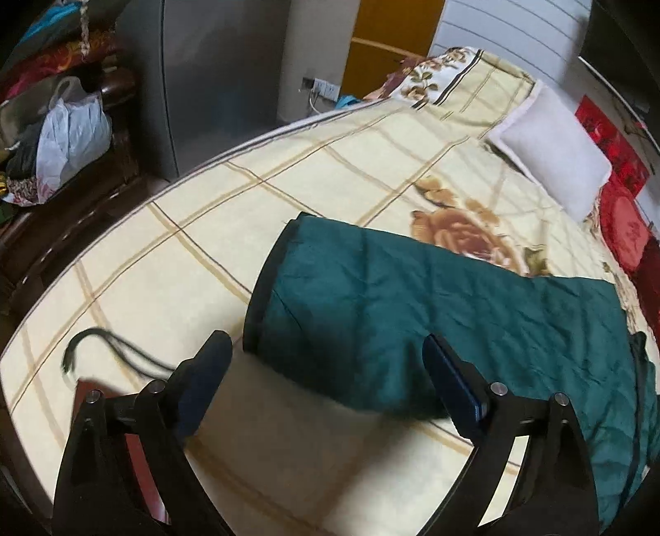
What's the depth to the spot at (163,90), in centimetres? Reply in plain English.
The distance from the camera to the spot at (163,90) comes out to 52.5 centimeters.

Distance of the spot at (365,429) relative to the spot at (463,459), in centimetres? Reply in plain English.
The Euclidean distance from the spot at (463,459) to the spot at (365,429) measures 7.4 centimeters.

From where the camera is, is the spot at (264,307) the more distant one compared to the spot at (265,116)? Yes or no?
No.

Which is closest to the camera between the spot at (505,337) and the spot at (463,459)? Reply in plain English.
Of the spot at (505,337) and the spot at (463,459), nearest the camera position is the spot at (463,459).

